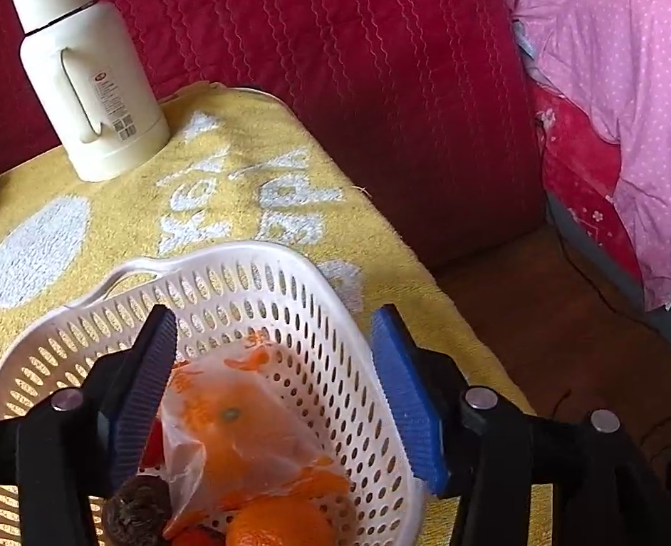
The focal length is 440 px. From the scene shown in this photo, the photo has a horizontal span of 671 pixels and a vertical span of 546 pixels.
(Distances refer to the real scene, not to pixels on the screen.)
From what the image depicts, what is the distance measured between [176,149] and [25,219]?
0.193 meters

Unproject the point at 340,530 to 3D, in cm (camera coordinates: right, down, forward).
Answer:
(0.6, 10.8, 16.1)

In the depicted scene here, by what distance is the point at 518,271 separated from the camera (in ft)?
3.720

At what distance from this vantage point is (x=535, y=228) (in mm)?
1224

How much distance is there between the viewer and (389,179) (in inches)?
40.86

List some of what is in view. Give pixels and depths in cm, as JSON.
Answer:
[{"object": "dark wrinkled ball", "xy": [138, 515], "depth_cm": 15.4}, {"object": "basket", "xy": [233, 255], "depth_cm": 19.4}, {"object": "loose mandarin", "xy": [279, 540], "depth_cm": 13.5}]

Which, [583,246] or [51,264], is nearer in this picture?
[51,264]

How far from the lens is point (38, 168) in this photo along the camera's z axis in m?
0.471

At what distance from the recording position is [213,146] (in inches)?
16.31

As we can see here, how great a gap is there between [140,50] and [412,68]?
0.617 metres

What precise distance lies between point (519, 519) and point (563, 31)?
1168mm

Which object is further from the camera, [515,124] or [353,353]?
[515,124]

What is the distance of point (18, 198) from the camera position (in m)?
0.434

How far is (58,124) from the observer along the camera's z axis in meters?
0.378

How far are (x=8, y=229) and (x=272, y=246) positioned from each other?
0.388m

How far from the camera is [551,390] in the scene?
34.66 inches

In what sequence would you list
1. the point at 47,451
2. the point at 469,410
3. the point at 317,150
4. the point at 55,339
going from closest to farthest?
the point at 47,451, the point at 469,410, the point at 55,339, the point at 317,150

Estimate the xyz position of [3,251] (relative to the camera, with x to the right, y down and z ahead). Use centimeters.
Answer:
(-33.4, -1.0, 35.3)
